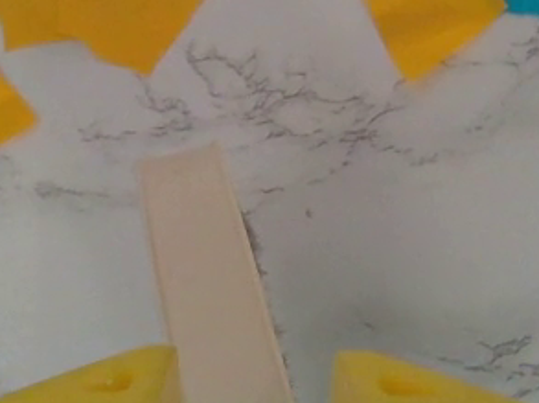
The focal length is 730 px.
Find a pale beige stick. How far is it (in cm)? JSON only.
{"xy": [236, 383], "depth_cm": 13.5}
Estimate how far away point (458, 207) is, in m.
0.272
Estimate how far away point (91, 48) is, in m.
0.316
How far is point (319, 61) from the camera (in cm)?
30.2
